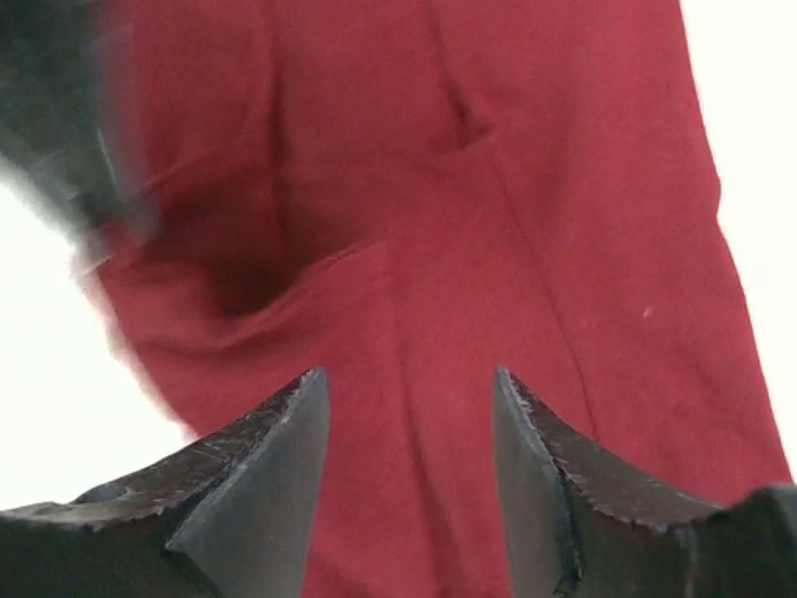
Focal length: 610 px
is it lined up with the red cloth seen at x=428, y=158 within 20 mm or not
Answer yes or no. no
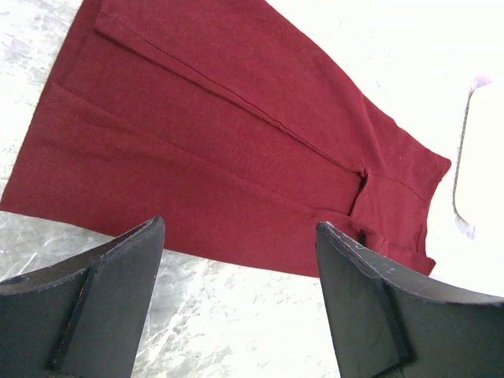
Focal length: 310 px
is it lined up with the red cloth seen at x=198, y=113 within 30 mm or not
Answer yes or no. no
